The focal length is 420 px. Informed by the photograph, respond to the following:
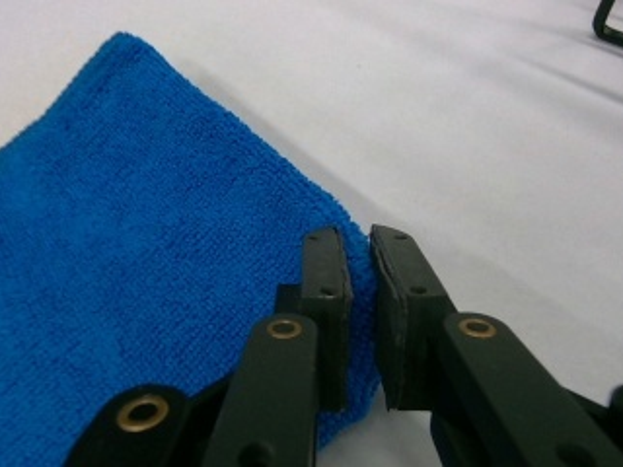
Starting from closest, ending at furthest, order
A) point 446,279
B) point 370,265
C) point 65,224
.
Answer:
point 370,265 → point 446,279 → point 65,224

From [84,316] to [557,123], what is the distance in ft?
0.53

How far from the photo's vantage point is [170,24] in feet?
0.67

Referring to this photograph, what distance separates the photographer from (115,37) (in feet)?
0.57

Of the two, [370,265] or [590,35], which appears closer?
[370,265]

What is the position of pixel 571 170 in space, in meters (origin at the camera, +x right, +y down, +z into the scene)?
(0.084, -0.020, 0.134)

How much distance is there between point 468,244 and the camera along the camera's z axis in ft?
0.42

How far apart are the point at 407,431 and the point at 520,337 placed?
3.9 cm

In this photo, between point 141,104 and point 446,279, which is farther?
point 141,104

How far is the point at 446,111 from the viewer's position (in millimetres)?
153

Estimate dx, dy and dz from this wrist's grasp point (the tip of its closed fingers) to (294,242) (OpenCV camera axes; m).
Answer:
(-0.015, -0.004, 0.003)

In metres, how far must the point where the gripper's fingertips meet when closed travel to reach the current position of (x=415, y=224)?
0.03

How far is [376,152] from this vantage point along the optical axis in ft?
0.49

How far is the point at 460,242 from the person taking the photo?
0.13m

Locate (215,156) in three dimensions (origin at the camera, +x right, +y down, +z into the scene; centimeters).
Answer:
(-3.2, -2.6, 14.3)

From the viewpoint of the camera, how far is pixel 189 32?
19.9 centimetres

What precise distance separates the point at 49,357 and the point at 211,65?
0.13 metres

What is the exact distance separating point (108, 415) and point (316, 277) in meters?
0.04

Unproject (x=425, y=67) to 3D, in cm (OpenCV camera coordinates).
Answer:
(4.5, -6.6, 16.5)

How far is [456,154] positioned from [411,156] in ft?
0.05

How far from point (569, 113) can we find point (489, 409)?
0.432 ft

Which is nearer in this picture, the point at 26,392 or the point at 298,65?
the point at 26,392

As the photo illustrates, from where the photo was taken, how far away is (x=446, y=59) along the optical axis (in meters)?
0.17

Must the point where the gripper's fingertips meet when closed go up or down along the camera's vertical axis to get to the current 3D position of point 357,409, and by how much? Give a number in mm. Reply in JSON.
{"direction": "down", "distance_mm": 33}

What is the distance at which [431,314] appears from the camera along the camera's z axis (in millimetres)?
73

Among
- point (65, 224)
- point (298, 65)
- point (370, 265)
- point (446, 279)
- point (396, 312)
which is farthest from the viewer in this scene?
point (298, 65)

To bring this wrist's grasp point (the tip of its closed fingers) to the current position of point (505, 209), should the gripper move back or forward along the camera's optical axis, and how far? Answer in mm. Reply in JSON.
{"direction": "forward", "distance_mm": 19}
